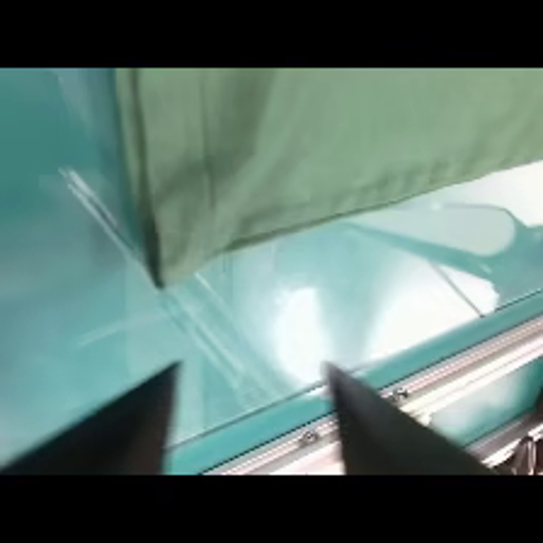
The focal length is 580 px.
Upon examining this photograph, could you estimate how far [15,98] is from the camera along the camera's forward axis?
161mm

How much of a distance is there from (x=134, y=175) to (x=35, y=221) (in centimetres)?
3.5

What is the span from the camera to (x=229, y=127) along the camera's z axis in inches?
7.95

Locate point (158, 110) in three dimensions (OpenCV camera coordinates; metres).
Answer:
(-0.030, -0.054, 0.185)

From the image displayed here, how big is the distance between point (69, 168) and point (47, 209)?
0.049ft

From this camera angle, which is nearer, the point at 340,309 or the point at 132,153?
the point at 132,153

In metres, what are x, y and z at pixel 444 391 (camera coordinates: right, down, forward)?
(0.126, 0.073, 0.382)

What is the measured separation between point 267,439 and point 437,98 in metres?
0.192

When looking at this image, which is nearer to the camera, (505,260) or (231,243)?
(231,243)

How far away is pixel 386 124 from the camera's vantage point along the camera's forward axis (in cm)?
24.4

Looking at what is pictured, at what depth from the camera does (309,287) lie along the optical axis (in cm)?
27.1

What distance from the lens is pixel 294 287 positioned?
266 mm

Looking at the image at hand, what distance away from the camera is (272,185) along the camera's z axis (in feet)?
0.746

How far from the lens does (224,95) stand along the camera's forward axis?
0.195 metres

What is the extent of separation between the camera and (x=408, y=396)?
1.201 ft

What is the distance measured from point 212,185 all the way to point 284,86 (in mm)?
43

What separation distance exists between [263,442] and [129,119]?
0.647 ft

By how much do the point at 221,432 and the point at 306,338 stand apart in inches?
2.50

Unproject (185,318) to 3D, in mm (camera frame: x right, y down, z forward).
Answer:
(-28, 15, 238)

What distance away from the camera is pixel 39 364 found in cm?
21.0
